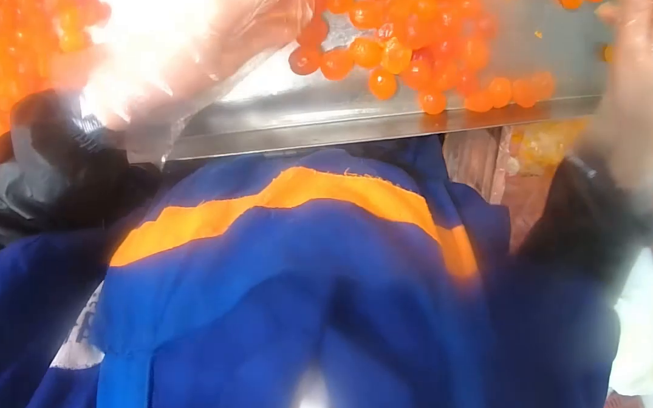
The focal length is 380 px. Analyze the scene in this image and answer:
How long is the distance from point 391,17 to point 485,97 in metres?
0.11

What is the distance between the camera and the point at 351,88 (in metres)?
0.31

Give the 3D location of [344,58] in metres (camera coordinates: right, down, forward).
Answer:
(0.016, -0.119, 0.294)

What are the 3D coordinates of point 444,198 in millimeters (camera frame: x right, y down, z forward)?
(92, -2, 284)

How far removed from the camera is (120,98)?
198mm

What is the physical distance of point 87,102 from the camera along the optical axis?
0.20m

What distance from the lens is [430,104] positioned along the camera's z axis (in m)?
0.31

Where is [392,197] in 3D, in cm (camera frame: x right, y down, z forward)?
(4.1, -0.3, 23.0)

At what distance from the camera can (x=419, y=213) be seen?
8.86 inches

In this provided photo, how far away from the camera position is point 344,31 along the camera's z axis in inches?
11.40

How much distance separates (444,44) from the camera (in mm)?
284

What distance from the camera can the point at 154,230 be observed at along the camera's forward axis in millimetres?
207

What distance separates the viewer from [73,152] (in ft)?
0.65
